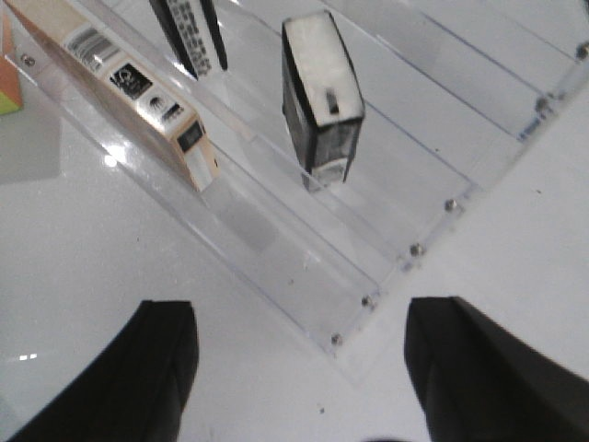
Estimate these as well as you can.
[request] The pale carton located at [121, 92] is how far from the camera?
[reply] 25.8 cm
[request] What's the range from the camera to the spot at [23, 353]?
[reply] 29.8 cm
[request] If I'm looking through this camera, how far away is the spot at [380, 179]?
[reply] 33.8 cm
